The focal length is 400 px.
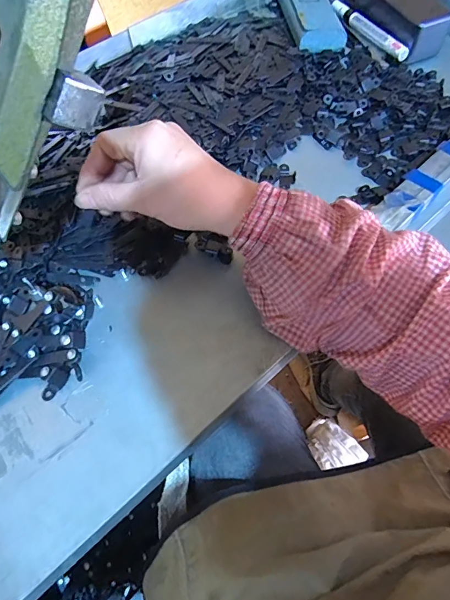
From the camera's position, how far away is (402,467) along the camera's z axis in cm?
50.8

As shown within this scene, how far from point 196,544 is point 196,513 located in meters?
0.027

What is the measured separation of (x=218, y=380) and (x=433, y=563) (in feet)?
0.991

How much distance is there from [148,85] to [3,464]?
397 mm

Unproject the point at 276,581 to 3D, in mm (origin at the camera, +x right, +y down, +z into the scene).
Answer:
(49, 265, 383)

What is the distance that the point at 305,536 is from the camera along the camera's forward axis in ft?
1.375

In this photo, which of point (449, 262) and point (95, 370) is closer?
point (449, 262)

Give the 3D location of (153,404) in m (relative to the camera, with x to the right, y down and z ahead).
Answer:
(-0.053, 0.078, 0.303)

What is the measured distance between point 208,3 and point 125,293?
41.6 centimetres

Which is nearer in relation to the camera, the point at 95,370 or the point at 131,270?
the point at 95,370

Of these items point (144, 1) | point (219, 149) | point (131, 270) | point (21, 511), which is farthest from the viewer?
point (144, 1)

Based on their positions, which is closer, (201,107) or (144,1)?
(201,107)

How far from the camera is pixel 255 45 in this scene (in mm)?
487

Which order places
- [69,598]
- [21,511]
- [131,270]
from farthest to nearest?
[69,598] > [131,270] > [21,511]

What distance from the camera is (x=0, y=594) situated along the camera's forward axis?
254 mm

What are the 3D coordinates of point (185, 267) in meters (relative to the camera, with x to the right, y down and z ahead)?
(-0.035, -0.029, 0.356)

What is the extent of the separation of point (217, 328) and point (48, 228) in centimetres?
18.2

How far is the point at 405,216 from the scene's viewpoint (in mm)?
353

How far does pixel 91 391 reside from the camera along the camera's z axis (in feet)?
1.016

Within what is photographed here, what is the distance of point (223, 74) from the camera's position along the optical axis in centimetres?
45.9

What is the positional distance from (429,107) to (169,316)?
367 millimetres

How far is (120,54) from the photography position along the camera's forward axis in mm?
474

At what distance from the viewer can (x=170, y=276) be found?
1.160ft
